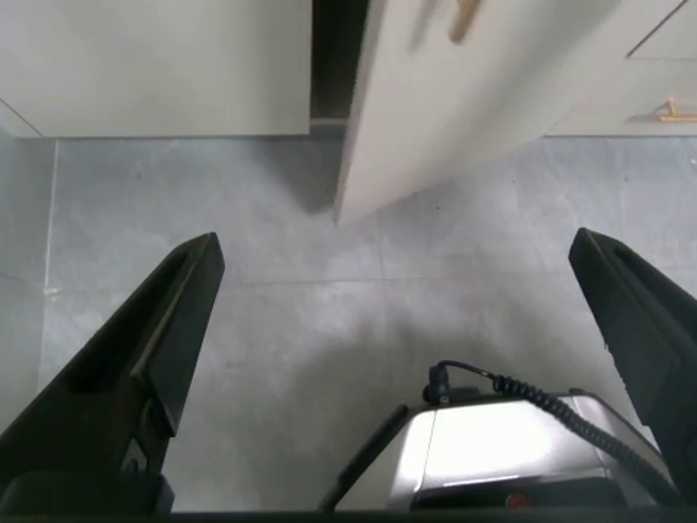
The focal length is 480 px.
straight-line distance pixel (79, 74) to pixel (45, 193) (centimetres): 28
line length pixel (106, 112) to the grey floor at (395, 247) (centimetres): 48
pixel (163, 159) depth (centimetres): 82
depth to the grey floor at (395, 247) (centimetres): 83
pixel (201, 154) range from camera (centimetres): 83
